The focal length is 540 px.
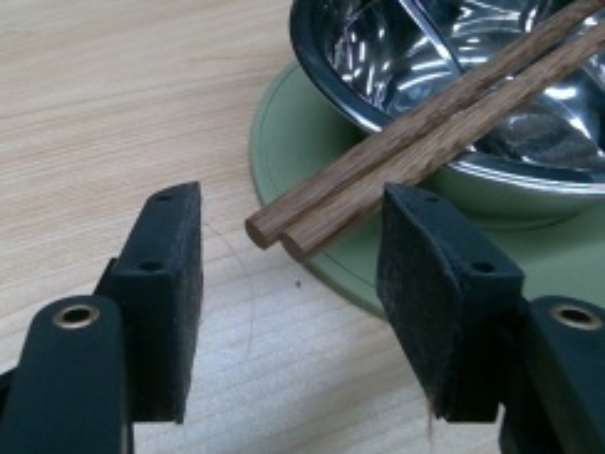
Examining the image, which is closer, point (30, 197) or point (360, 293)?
point (360, 293)

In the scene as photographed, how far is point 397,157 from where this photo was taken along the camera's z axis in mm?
107

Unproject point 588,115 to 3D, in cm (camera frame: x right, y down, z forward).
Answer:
(9.5, -3.8, 19.0)

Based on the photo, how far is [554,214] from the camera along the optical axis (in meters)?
0.17

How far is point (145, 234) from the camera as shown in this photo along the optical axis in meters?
0.08

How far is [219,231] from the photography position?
6.92 inches

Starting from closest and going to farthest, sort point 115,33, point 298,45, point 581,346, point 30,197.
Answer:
1. point 581,346
2. point 298,45
3. point 30,197
4. point 115,33

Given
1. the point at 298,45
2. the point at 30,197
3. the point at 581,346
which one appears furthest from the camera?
the point at 30,197

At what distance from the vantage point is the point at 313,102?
0.21m

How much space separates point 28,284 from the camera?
0.16 meters

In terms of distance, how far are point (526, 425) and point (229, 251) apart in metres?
0.11

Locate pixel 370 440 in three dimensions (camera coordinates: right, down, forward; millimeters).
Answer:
(16, 53, 139)

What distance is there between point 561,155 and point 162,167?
0.13m

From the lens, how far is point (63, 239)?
0.563 feet

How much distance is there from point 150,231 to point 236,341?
0.08m

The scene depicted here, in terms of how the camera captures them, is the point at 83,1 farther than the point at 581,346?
Yes

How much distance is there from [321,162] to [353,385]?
78 millimetres

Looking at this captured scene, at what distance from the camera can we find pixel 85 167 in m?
0.19

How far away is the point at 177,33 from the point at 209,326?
0.15m

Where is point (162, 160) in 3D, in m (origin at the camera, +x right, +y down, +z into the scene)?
(-0.052, -0.025, 0.195)

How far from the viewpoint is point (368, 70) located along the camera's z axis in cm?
18.9

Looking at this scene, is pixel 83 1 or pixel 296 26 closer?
pixel 296 26

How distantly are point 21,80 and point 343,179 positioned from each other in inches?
7.38
